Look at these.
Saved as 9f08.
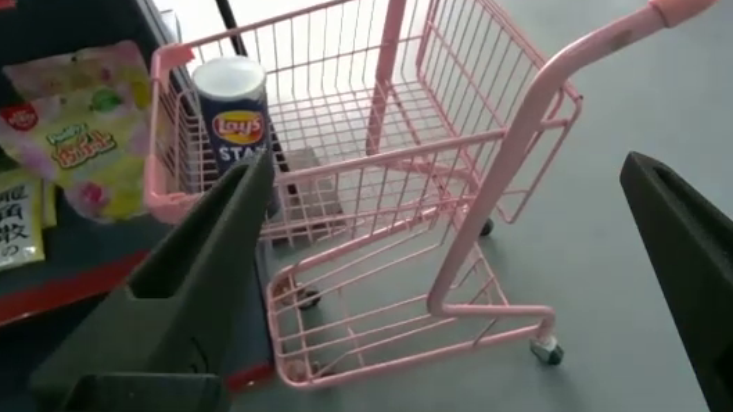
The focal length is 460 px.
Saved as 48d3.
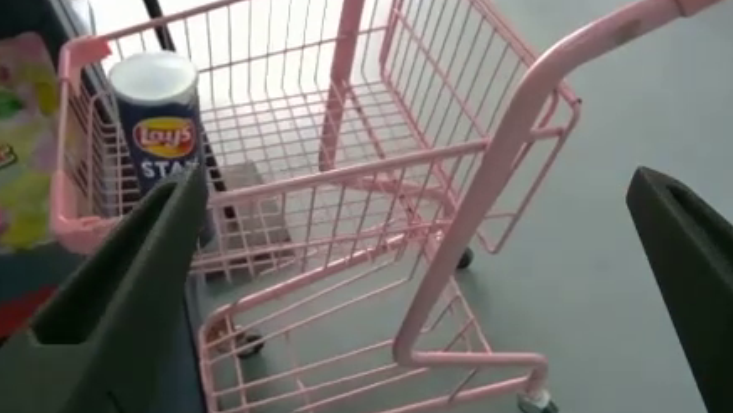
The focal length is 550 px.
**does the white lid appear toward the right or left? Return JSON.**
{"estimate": "left"}

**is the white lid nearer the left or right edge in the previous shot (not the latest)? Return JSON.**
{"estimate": "left"}

